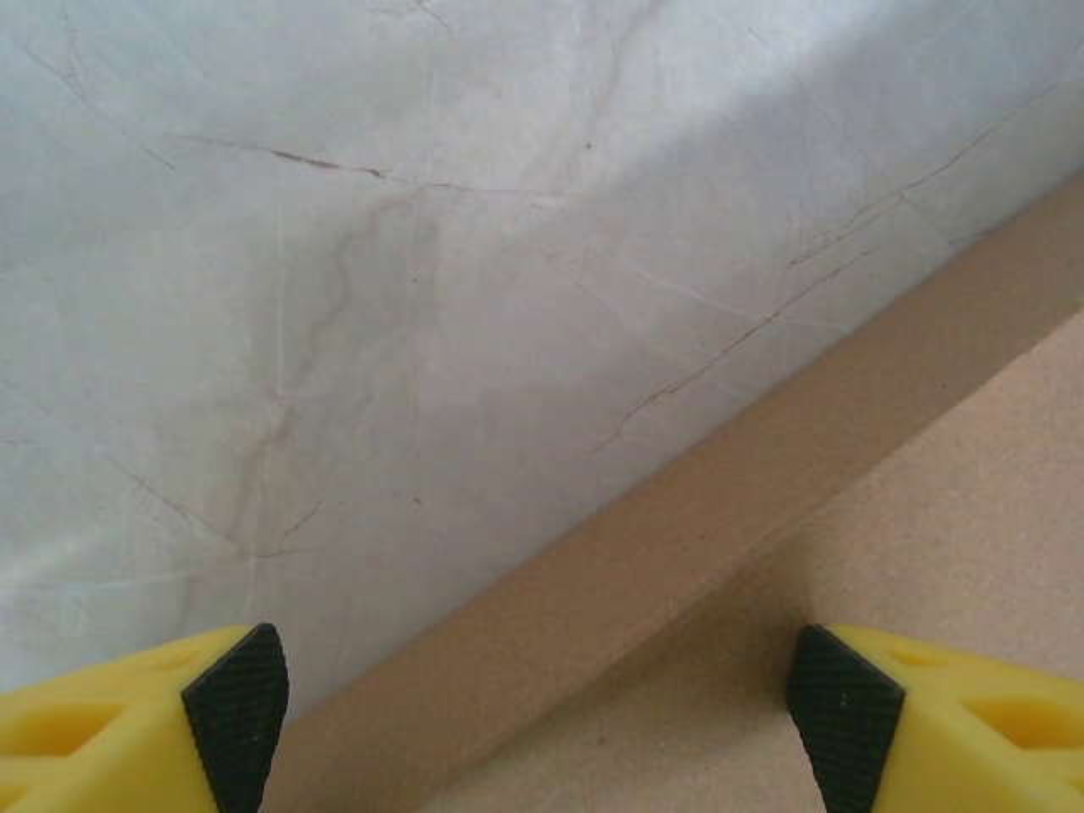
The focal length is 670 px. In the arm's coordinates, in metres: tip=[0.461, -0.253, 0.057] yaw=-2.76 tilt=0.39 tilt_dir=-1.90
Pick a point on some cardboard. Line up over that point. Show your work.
Cardboard: pixel (641, 568)
Spot straight below the gripper: (538, 660)
Gap right in the picture ≈ 0.018 m
Gap up in the picture ≈ 0.009 m
Picture right, in the arm's axes = (cos(yaw), sin(yaw)) = (cos(-2.76), sin(-2.76)) = (-0.928, -0.372)
Picture up, in the arm's axes = (-sin(yaw), cos(yaw)) = (0.372, -0.928)
Move = gap right · picture right + gap up · picture up = 0.018 · (-0.928, -0.372) + 0.009 · (0.372, -0.928) = (-0.013, -0.015) m
New position = tip + move = (0.461, -0.253) + (-0.013, -0.015) = (0.448, -0.268) m
Distance to move = √((-0.013)² + (-0.015)²) = 0.01985 m
Lined up before moving (within 0.02 m)? 0.01985 < 0.02, so yes
